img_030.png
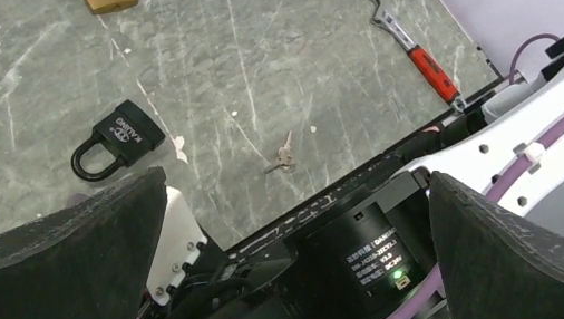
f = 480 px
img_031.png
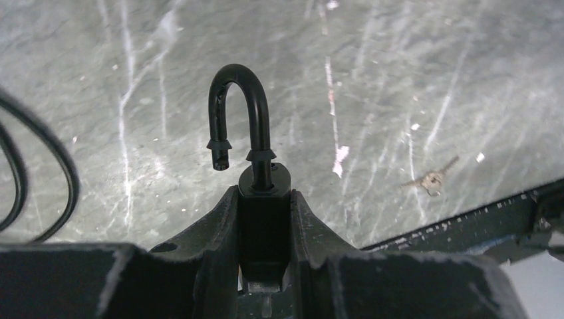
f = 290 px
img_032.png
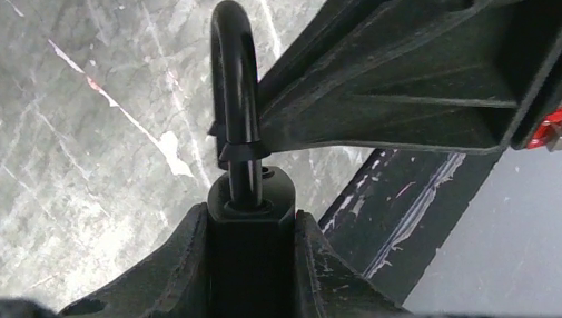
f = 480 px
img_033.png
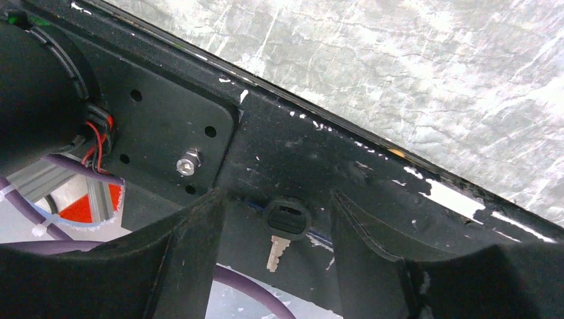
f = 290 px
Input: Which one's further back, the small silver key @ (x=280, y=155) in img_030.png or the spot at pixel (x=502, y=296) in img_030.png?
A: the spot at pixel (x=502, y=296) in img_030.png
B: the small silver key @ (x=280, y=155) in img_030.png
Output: B
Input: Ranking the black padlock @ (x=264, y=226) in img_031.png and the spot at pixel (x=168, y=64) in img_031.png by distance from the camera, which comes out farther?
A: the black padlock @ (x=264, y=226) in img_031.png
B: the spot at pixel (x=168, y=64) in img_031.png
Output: B
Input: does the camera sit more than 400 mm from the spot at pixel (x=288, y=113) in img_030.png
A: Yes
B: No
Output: A
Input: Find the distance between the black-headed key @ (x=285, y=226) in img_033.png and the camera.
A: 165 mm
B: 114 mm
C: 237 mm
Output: A
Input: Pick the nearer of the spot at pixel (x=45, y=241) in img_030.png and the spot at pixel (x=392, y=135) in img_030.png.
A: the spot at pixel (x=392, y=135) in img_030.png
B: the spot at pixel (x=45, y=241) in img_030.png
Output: B
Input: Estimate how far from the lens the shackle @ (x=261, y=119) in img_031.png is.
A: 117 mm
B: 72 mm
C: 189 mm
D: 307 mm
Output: A
